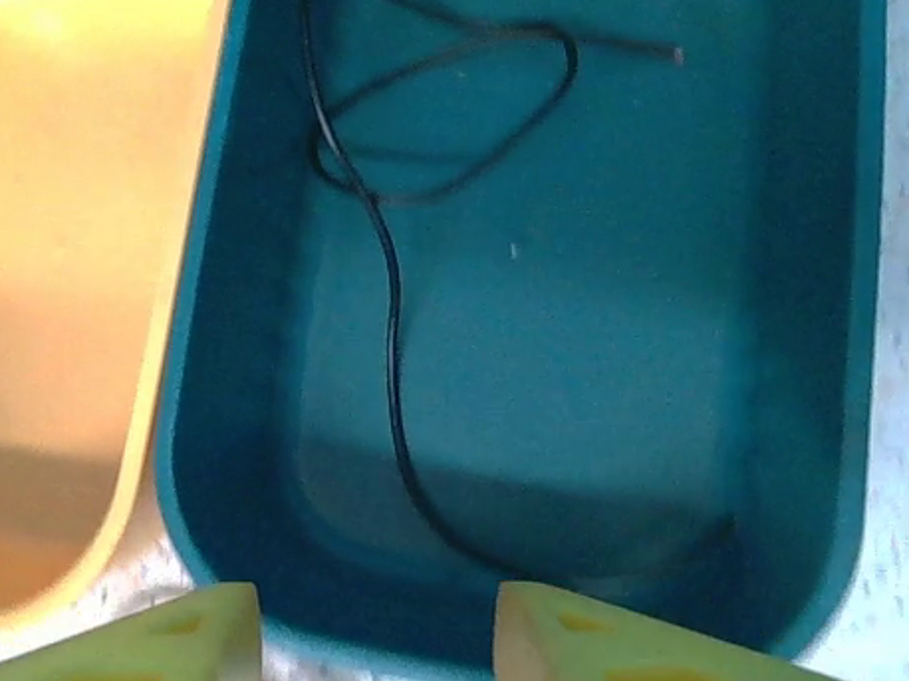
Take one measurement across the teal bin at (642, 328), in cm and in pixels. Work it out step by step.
Actual size ≈ 16.3 cm
Edge pixels: (190, 257), (876, 275)
Size in the image = √((876 - 190)² + (275 - 257)²) = 686 px
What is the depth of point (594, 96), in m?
0.254
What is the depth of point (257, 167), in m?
0.229
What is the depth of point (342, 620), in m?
0.197
